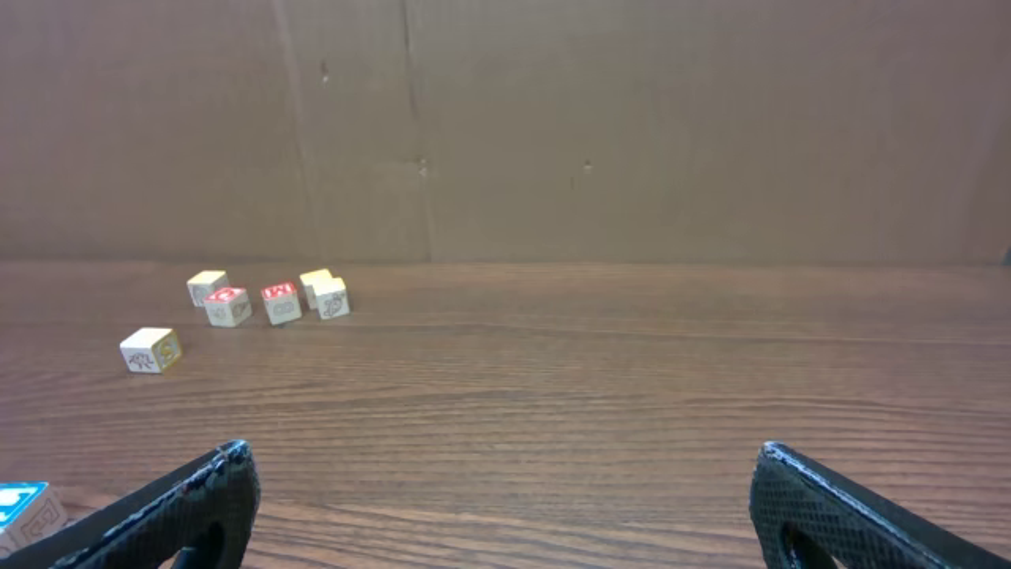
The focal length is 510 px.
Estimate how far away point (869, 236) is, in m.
0.573
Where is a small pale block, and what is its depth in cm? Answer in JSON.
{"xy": [209, 282], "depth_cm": 55.0}
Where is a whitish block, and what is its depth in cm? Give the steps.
Location: (152, 350)
Edge pixels: (150, 327), (150, 372)
Span in the image = 372 − 327 = 45 px
True span ≈ 3.9 cm
Depth = focal length × true span / span in the image = 510 × 3.9 / 45 = 44.2 cm
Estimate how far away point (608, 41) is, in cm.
52.1
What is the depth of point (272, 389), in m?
0.426
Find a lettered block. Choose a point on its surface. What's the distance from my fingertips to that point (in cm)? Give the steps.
Where the fingertips would meet: pixel (499, 470), depth ≈ 9.5 cm
Lettered block: pixel (278, 294), depth ≈ 51.6 cm
Forward = object depth − fingertip depth = 51.6 − 9.5 = 42.1 cm
Right of the fingertips ≈ -22.4 cm
Down from the fingertips ≈ -2.2 cm
Straight-line distance = √(forward² + right² + down²) = √(42.1² + (-22.4)² + (-2.2)²) = 47.7 cm
